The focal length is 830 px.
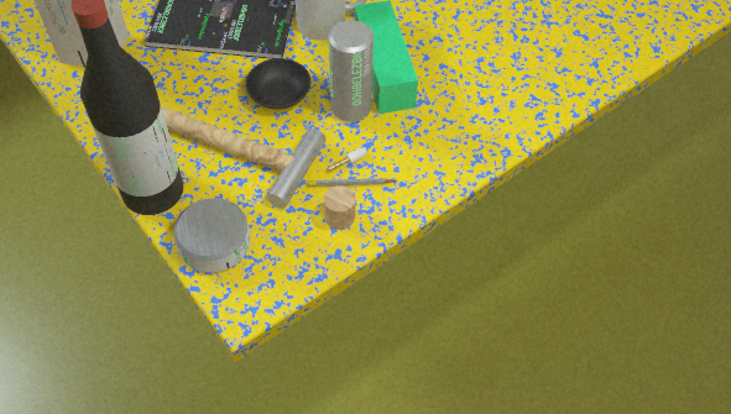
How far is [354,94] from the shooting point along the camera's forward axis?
3.381 feet

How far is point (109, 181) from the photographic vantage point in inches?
40.28

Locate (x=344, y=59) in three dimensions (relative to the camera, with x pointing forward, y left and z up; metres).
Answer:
(0.981, 0.025, 0.173)

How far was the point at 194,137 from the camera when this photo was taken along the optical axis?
104.5cm

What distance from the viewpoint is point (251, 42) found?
1.141 m

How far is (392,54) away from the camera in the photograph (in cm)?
107.4

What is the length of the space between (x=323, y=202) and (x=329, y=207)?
5.2cm

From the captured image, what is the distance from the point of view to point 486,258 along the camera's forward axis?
1831 millimetres

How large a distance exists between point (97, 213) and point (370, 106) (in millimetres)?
1026

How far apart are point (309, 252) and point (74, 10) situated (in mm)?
374

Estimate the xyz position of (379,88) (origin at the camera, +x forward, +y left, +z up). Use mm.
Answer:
(1049, -17, 149)

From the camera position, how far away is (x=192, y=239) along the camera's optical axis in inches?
36.89

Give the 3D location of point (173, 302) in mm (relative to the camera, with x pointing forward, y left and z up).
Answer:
(1761, 408, -203)

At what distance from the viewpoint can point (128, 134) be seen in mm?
868

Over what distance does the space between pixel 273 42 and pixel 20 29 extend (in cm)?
36.4

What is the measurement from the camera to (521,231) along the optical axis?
6.138ft
